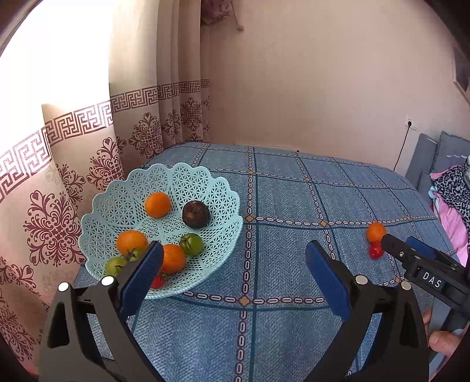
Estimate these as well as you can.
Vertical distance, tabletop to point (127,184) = 42 millimeters
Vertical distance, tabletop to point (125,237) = 32 millimeters
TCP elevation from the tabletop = 93 millimeters
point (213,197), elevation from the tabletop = 31 millimeters
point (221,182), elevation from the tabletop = 52 millimeters
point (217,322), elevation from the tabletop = 0 millimeters
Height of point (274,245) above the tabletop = 0 millimeters
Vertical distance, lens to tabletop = 201 millimeters
